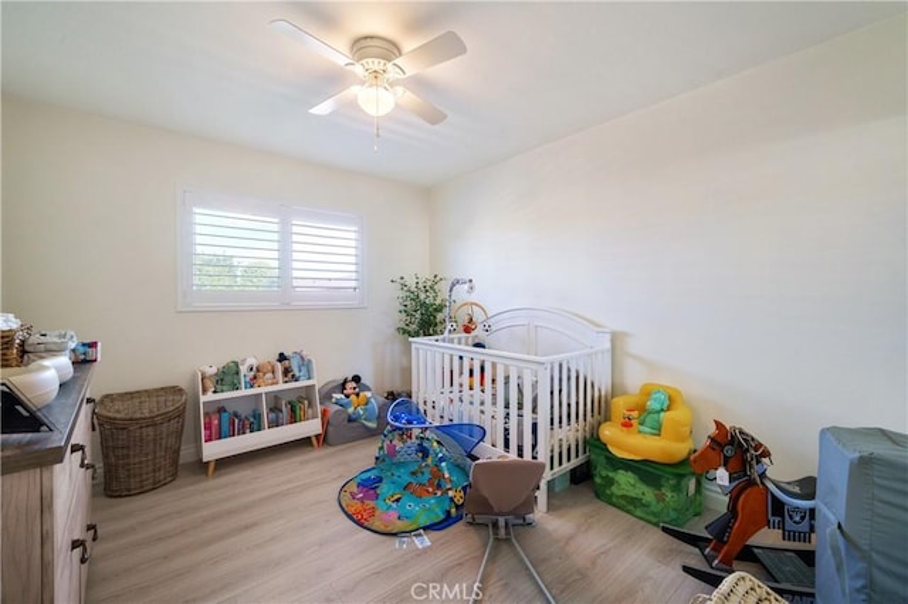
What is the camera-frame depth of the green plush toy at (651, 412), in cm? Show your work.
Edges: (660, 388), (646, 434)
True size across the line of sight ~ 29.4 cm
Apparent size = sqrt((660 - 646)**2 + (434 - 388)**2) = 48 px
Focal length ~ 360 px
Depth = focal length * true size / apparent size = 360 * 29.4 / 48 = 220.5 cm
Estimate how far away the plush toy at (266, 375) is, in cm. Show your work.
Edges: (266, 360), (266, 386)
True size across the line of sight ~ 21.8 cm
Apparent size = 386 - 360 = 26 px
Depth = focal length * true size / apparent size = 360 * 21.8 / 26 = 301.8 cm
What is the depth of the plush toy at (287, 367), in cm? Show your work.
Edges: (282, 352), (289, 382)
True size across the line of sight ~ 27.6 cm
Apparent size = sqrt((289 - 282)**2 + (382 - 352)**2) = 31 px
Depth = focal length * true size / apparent size = 360 * 27.6 / 31 = 320.5 cm
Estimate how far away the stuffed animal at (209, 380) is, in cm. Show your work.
Edges: (208, 365), (208, 395)
True size across the line of sight ~ 23.2 cm
Apparent size = 395 - 365 = 30 px
Depth = focal length * true size / apparent size = 360 * 23.2 / 30 = 278.4 cm
